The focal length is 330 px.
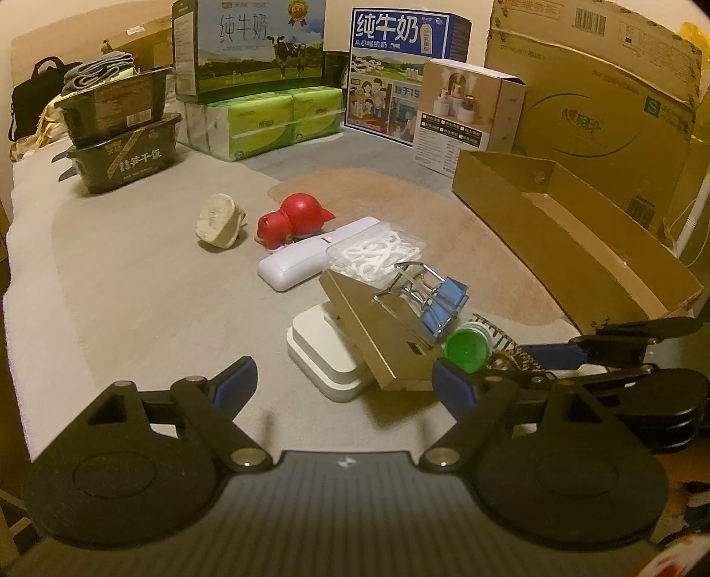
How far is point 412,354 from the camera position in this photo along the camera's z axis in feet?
0.606

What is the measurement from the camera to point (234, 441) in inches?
2.50

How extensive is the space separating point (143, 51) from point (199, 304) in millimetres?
1240

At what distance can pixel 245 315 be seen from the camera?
0.244m

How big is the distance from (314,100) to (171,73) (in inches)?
10.25

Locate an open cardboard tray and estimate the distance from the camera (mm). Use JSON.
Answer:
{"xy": [577, 248], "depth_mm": 244}

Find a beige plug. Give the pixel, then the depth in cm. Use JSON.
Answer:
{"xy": [217, 222], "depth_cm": 29.2}

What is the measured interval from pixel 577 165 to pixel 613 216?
0.128 m

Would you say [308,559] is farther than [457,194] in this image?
No

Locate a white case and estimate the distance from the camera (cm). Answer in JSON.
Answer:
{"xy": [301, 261], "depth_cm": 27.4}

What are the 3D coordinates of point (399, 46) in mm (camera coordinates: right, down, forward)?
(97, -429, 492)

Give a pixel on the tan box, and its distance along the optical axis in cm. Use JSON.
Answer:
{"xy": [377, 328], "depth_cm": 18.3}

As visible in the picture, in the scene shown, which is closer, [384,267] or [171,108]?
[384,267]

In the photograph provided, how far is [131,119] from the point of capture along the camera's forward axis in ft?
1.239

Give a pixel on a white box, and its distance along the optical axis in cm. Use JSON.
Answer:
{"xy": [324, 355], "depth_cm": 19.0}

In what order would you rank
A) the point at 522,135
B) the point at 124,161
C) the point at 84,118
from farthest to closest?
the point at 522,135
the point at 124,161
the point at 84,118

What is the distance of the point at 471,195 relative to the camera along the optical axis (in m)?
0.401

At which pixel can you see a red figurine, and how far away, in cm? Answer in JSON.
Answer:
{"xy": [290, 222], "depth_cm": 30.1}

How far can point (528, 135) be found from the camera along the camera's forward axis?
0.473 m

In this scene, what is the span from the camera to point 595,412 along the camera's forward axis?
0.210ft

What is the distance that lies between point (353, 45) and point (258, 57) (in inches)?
8.31

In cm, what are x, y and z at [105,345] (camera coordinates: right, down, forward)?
(-18.7, 5.1, 20.4)

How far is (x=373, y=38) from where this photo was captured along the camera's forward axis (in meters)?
0.512
